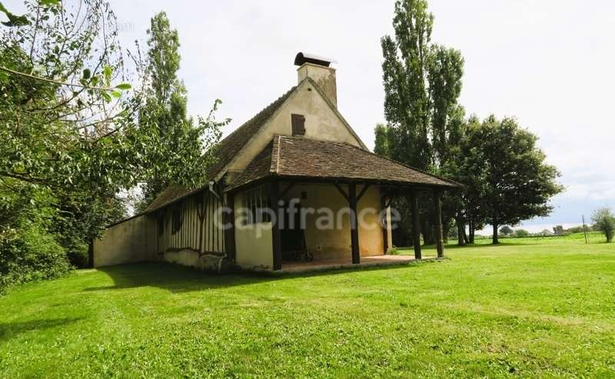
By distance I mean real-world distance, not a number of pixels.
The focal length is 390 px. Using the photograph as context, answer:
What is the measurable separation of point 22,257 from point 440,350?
12820 millimetres

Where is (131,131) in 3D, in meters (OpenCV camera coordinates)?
(-2.64, -0.87, 5.77)

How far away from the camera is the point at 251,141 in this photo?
40.9 ft

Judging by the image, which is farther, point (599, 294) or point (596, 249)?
point (596, 249)

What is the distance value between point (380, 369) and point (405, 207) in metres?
29.9

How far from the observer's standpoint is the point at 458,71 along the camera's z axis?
24.8 metres

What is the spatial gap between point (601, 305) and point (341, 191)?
6.57m

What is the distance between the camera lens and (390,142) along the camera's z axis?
29.6 m

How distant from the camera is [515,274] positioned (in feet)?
27.2

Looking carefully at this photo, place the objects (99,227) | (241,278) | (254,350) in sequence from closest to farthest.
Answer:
(254,350) → (241,278) → (99,227)

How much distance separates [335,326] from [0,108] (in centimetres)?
481

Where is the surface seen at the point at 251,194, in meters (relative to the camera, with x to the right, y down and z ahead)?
(-1.66, 0.16, 11.49)

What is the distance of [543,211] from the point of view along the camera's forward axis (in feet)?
84.8

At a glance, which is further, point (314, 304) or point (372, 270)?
point (372, 270)

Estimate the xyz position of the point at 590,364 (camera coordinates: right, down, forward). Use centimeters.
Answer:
(232, 144, 317)

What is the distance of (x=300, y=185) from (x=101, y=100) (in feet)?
25.6

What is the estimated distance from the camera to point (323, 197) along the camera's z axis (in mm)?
13016

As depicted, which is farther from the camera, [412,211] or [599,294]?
[412,211]

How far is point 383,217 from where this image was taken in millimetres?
14180

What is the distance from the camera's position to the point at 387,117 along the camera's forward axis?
27531 millimetres

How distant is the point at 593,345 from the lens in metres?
3.59

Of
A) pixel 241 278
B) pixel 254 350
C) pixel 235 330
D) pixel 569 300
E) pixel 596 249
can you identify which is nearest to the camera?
pixel 254 350

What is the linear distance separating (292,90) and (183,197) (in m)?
5.51
